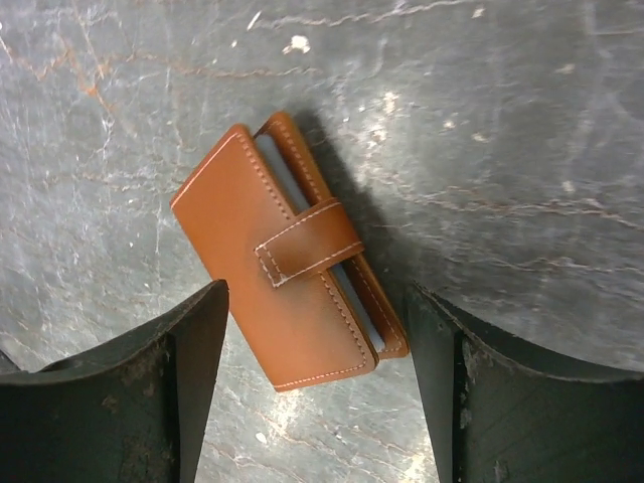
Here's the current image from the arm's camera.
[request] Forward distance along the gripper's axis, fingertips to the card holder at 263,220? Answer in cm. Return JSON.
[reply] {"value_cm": 2.1}
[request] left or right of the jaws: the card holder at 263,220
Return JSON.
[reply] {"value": "left"}
